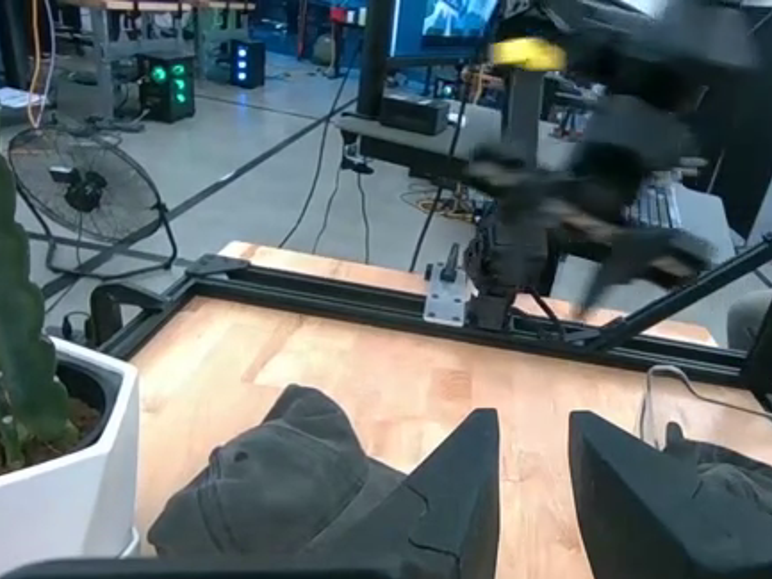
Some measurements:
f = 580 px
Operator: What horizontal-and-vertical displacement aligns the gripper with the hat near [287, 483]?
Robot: left 14.0cm, down 18.4cm
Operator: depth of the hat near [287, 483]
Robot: about 40.1cm
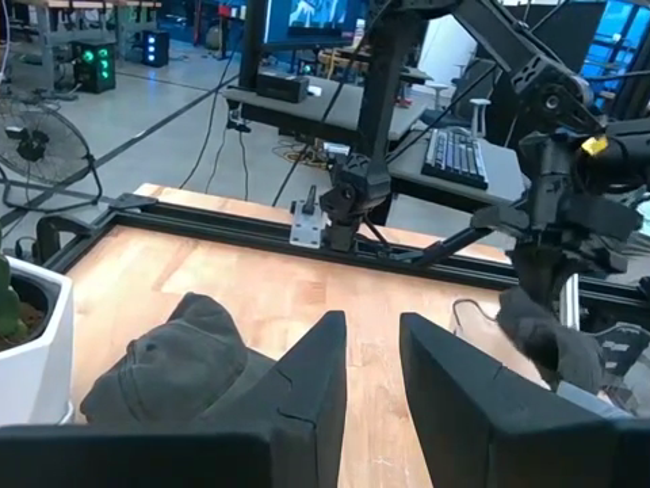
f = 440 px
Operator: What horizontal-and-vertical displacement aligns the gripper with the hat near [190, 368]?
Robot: left 13.7cm, down 18.5cm
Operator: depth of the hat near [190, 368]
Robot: about 40.1cm
